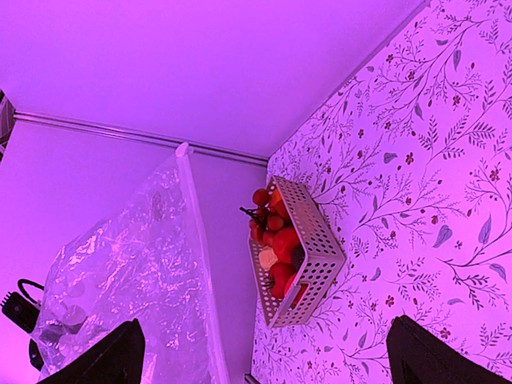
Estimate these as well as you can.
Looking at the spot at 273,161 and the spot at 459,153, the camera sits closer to the spot at 459,153.
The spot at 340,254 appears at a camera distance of 48.5 centimetres.
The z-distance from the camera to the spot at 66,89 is 69.9 centimetres.
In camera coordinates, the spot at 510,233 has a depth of 21.1 centimetres.
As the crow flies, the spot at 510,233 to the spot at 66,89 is 99.2 centimetres.
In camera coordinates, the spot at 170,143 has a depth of 94.9 centimetres.
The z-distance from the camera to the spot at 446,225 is 29.5 centimetres.
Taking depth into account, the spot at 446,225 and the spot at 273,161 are 67.8 centimetres apart.
